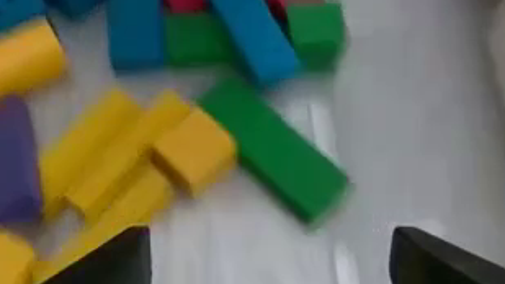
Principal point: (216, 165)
Prompt: Locate the green bar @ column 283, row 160 in 3D relative to the camera. Output x, y, z in centimeters, where the axes are x right, y down, z forward.
Response: (3.4, -0.1, 26.5)

